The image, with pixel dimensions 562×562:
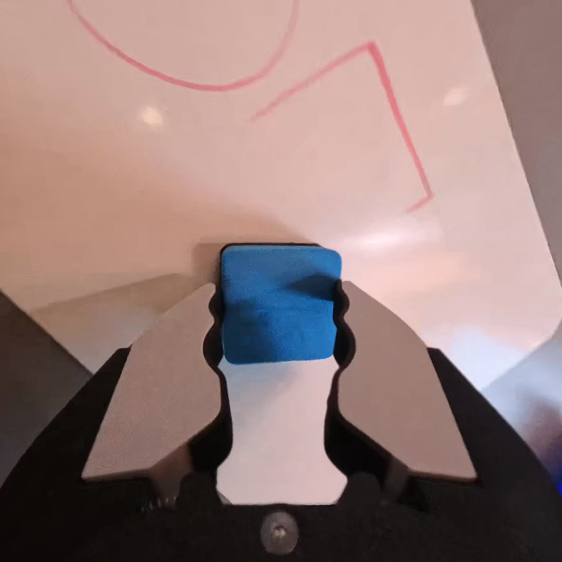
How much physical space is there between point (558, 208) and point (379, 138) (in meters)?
0.116

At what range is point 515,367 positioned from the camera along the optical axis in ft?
0.655

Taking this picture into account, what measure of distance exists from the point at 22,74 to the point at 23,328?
0.096 m

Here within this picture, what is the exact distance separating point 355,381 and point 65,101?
14.2 centimetres

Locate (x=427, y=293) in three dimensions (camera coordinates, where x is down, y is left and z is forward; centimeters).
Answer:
(0.8, -8.0, 17.5)

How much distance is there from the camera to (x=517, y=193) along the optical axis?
176mm

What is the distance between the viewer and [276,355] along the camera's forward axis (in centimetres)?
13.6

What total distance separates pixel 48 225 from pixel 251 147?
88mm

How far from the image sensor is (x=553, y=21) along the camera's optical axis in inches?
6.43

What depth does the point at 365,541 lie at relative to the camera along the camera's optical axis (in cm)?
4.5

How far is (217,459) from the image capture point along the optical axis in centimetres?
7.1

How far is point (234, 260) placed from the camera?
0.429 ft

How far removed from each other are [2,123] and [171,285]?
8.2 cm

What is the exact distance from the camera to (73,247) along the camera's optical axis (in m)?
0.133

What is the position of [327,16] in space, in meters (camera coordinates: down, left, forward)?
(-0.106, -0.019, 0.140)

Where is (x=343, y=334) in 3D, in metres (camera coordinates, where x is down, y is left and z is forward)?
(0.018, -0.020, 0.100)

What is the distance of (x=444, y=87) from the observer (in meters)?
0.157
